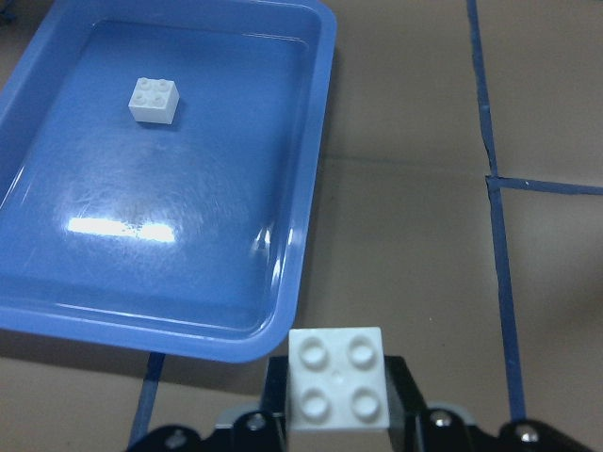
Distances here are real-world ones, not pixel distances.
### Between the spot at pixel x=179, y=310 and the spot at pixel x=267, y=289, how far is it? Answer in a sentence.
distance from the spot at pixel x=267, y=289 to the spot at pixel x=179, y=310 is roughly 6.3 cm

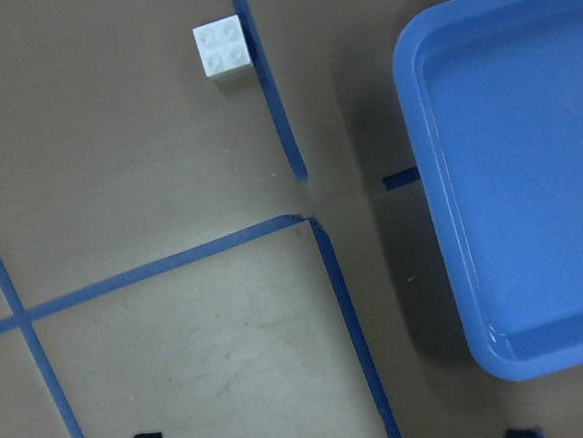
### Between the spot at pixel x=32, y=284 and the spot at pixel x=407, y=121, how far is it? Answer in a sentence.
distance from the spot at pixel x=407, y=121 to the spot at pixel x=32, y=284 is roughly 30.4 cm

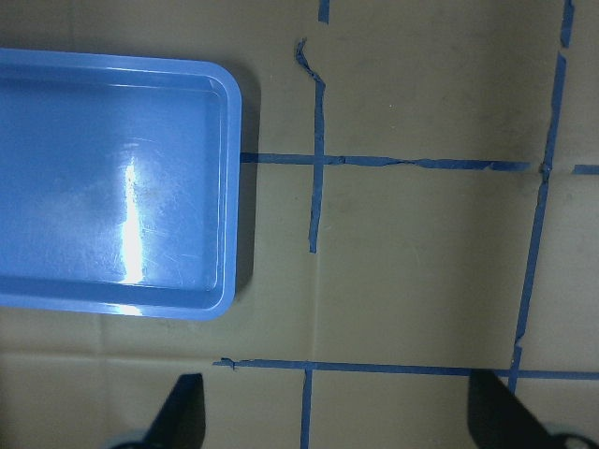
### Between the spot at pixel x=300, y=424 and the spot at pixel x=330, y=120, how far is it? Answer in a sentence.
distance from the spot at pixel x=330, y=120 to the spot at pixel x=300, y=424 is roughly 36.3 cm

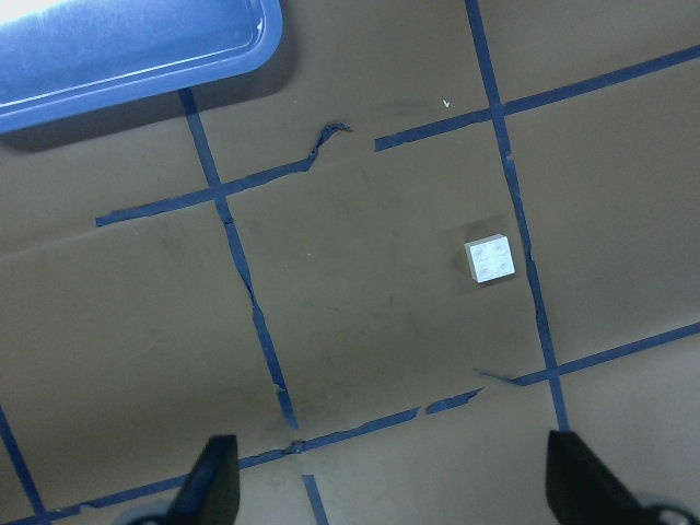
### Between the spot at pixel x=350, y=21 and the spot at pixel x=319, y=135, how far is it? Answer in a sentence.
distance from the spot at pixel x=319, y=135 to the spot at pixel x=350, y=21 is roughly 9.2 cm

